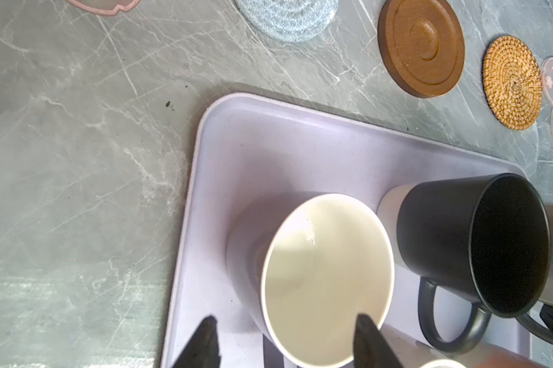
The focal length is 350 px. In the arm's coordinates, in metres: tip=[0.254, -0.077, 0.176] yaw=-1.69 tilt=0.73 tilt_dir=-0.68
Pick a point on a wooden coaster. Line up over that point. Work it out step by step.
Wooden coaster: pixel (420, 34)
Going straight down, the gripper lands at: (184, 251)
Offset right in the image ≈ 0.232 m
Offset up in the image ≈ 0.185 m
Image right, in the arm's axes = (cos(yaw), sin(yaw)) = (cos(-1.69), sin(-1.69)) = (-0.119, -0.993)
Image up, in the arm's axes = (-sin(yaw), cos(yaw)) = (0.993, -0.119)
Move = offset right × image right + offset up × image up = 0.232 × (-0.119, -0.993) + 0.185 × (0.993, -0.119) = (0.156, -0.252) m
Goal = tip + move = (0.254, -0.077) + (0.156, -0.252) = (0.410, -0.329) m
Distance to move = √(0.156² + (-0.252)²) = 0.296 m
Lined up before the move (within 0.02 m)? 0.296 ≥ 0.02, so no
